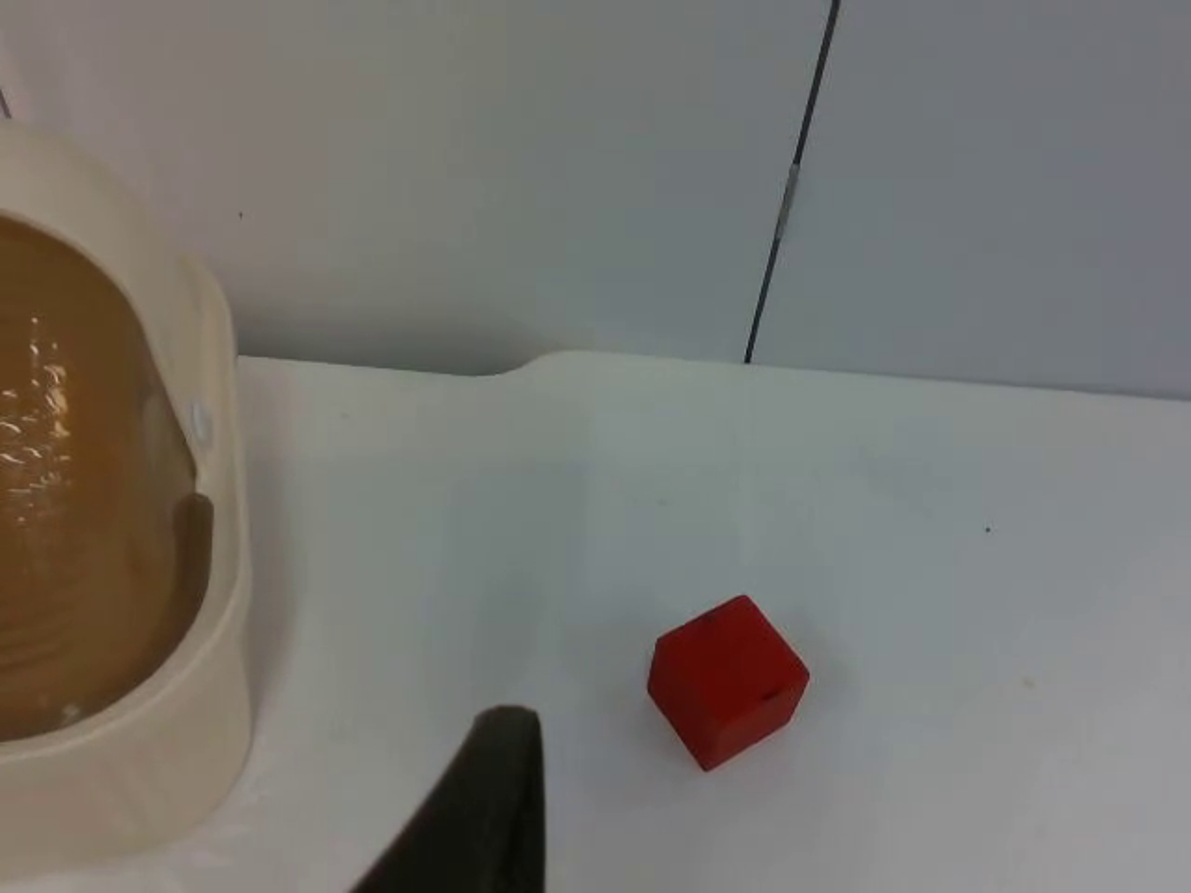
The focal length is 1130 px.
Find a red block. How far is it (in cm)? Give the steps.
Position in the image: (730, 679)
Edge pixels: (669, 719), (780, 638)
Apparent size = √((780 − 669)² + (719 − 638)²) = 137 px
Real size ≈ 6.6 cm
Depth = focal length × real size / apparent size = 1130 × 6.6 / 137 = 54.4 cm
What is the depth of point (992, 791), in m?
0.528
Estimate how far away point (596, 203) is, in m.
0.610
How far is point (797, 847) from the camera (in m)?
0.504
